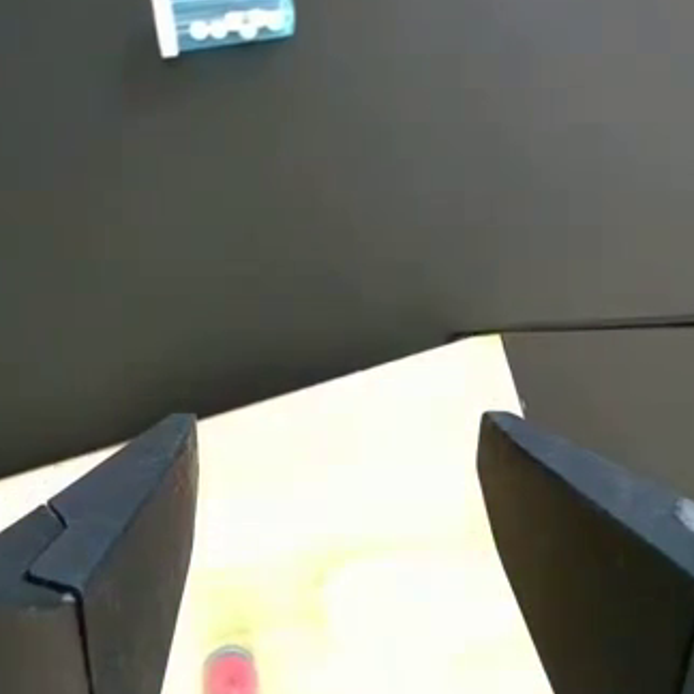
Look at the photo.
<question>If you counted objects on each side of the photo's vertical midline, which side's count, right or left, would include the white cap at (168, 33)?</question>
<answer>left</answer>
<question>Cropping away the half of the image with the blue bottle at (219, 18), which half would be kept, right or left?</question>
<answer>right</answer>
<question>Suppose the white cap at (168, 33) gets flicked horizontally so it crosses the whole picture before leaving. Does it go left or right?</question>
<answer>right</answer>
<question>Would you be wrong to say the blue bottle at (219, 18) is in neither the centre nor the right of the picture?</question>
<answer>no</answer>
